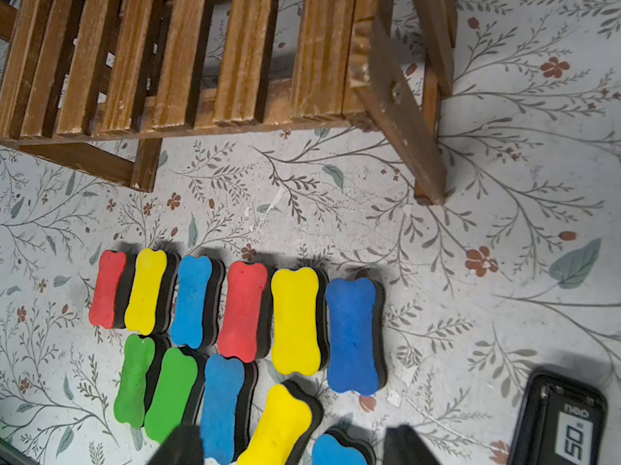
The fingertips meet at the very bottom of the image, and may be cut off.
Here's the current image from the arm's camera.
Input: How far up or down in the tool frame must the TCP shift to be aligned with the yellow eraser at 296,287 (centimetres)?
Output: Down 8.5 centimetres
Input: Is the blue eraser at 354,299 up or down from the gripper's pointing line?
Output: Down
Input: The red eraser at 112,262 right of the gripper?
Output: No
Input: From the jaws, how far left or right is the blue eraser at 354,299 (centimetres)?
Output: Right 3.8 centimetres
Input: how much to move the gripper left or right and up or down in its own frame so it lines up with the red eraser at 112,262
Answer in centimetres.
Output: Left 18.6 centimetres and down 12.3 centimetres
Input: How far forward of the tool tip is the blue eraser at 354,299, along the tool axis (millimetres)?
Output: 157 millimetres
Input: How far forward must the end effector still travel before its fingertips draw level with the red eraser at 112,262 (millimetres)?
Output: 271 millimetres
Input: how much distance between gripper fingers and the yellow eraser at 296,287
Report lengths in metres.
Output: 0.200 metres
